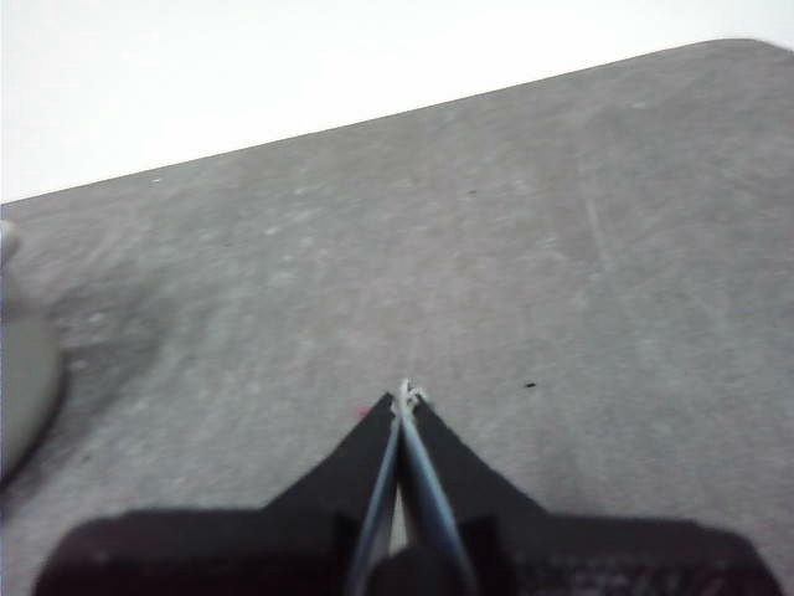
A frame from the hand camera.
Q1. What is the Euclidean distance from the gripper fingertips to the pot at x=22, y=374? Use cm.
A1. About 27.4 cm.

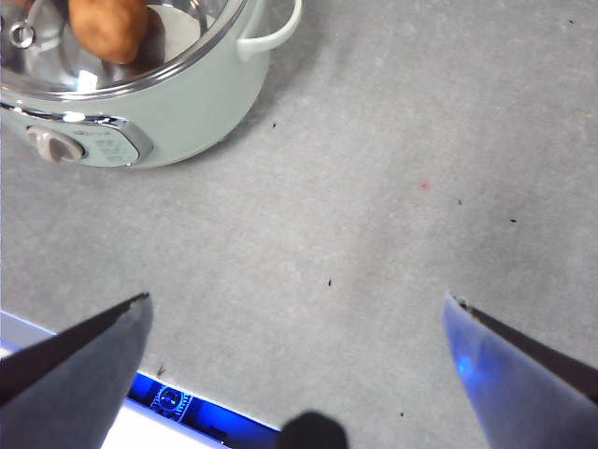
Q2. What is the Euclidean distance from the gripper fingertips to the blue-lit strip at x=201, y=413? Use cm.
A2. About 8.2 cm.

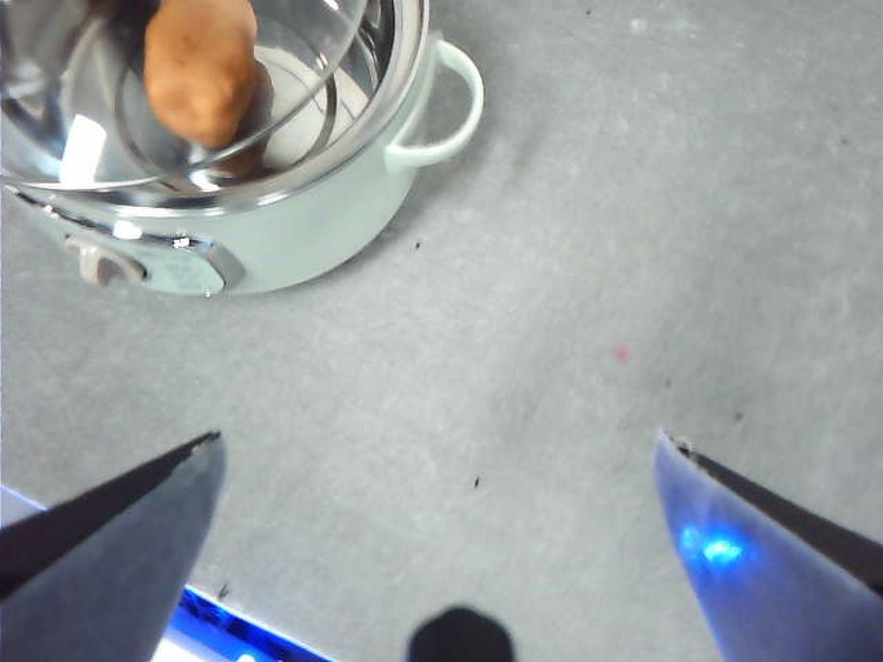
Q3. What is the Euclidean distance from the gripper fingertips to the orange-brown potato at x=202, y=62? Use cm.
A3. About 28.6 cm.

